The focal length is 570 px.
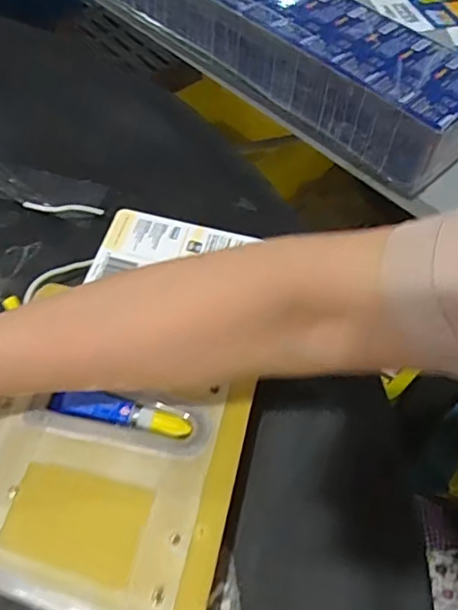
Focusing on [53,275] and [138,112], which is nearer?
[53,275]

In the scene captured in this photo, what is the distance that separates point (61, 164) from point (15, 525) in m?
0.324

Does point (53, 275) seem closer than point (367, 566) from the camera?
No

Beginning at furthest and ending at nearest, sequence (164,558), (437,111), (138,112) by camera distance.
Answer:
(138,112) > (437,111) > (164,558)

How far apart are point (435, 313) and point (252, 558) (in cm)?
20.3

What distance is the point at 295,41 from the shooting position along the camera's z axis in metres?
0.539

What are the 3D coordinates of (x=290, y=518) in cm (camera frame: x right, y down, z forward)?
(3.7, 13.1, 36.1)

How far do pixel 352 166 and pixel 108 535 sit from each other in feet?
1.362

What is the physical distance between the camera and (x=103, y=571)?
0.308 metres

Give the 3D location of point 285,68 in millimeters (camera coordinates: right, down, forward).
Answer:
(57, -238, 558)

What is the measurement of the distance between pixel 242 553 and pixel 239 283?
0.177 m

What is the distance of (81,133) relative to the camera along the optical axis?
52.2cm

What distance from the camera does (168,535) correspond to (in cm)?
31.8

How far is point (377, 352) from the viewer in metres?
0.269

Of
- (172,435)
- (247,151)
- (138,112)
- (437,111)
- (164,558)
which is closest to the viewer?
(164,558)

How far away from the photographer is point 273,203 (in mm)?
506

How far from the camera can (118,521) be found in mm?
321

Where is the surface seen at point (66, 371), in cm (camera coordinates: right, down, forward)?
(-8.6, 3.5, 29.8)

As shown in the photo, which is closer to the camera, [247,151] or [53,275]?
[53,275]

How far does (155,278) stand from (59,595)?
171 mm

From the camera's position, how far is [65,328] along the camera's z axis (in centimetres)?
29.0

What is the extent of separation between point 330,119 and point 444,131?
0.116m

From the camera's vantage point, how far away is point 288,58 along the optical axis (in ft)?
1.800
